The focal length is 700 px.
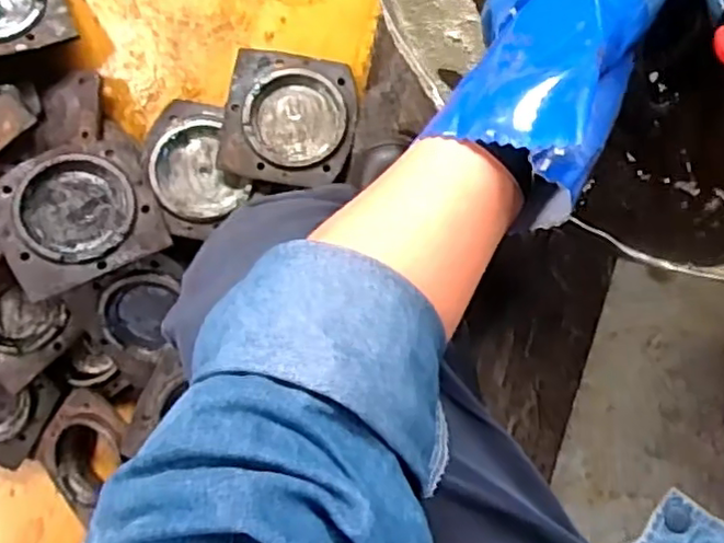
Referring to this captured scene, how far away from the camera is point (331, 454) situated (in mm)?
266

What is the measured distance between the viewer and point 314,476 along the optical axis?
251 mm

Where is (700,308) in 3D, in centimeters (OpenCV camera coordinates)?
(37.7, 4.0, 74.7)

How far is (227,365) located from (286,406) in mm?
29

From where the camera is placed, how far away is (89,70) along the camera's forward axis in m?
0.91

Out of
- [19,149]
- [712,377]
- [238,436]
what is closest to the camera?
[238,436]

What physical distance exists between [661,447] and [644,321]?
0.14 m

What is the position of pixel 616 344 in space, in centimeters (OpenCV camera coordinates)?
(28.8, 8.0, 77.0)

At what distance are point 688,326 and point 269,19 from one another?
611 millimetres

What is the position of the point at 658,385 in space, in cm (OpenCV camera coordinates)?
(33.6, 12.7, 77.0)

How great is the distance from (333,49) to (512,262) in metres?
0.33

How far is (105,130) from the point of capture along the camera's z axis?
0.88 m

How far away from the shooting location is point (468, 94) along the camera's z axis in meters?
0.32

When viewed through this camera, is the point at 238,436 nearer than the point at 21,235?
Yes

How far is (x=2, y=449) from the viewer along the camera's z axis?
3.345ft

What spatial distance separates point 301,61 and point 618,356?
0.50 meters

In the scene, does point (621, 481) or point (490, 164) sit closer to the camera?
point (490, 164)

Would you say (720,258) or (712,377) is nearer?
(720,258)

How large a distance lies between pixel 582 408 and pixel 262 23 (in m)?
0.59

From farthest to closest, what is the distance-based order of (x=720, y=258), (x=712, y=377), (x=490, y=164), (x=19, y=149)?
1. (x=19, y=149)
2. (x=712, y=377)
3. (x=720, y=258)
4. (x=490, y=164)

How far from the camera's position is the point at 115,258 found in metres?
0.80

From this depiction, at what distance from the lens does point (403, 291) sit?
295 mm

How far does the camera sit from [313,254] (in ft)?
0.97
